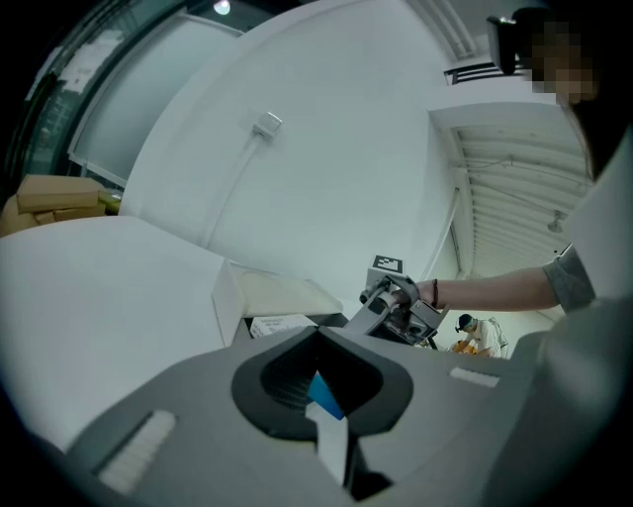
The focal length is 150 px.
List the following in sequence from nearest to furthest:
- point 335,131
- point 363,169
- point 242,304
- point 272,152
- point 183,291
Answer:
point 242,304
point 183,291
point 272,152
point 335,131
point 363,169

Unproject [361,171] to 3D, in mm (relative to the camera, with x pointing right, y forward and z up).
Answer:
(222, 670, 405)

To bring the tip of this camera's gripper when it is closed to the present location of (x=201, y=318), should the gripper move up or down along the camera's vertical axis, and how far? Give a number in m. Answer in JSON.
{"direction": "down", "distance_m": 0.050}

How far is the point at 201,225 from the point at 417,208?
1.32 m

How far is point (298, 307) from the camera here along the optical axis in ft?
0.82

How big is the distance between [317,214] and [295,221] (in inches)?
4.27

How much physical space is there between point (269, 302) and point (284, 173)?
495 mm

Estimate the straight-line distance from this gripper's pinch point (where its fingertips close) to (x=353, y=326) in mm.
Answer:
83

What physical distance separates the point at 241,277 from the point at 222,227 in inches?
14.25

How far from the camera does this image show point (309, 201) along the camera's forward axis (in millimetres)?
607

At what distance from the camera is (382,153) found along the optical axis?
0.69m

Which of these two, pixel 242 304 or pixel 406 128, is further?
pixel 406 128

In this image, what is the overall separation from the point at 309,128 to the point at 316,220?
393 mm

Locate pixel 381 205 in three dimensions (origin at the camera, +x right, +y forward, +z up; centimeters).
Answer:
(37.1, 79.8, 27.6)

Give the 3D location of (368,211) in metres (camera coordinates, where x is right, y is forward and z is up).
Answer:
(0.280, 0.767, 0.227)

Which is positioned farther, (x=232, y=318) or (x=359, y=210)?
(x=359, y=210)

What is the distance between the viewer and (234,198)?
47.7 centimetres

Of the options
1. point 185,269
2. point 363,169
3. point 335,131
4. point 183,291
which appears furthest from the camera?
point 363,169

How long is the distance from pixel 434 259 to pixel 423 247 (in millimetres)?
331

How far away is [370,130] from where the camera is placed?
0.61 meters

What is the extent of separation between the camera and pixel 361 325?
0.574ft

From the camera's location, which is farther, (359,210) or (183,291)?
(359,210)

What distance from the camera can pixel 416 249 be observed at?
3.789ft

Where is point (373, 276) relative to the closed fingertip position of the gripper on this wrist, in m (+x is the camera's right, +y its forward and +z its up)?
(0.090, 0.137, 0.013)

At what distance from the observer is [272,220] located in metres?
0.57

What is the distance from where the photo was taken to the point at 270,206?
1.790ft

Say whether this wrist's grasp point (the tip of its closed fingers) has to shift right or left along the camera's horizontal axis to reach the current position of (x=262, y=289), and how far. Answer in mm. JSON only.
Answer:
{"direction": "left", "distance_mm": 99}
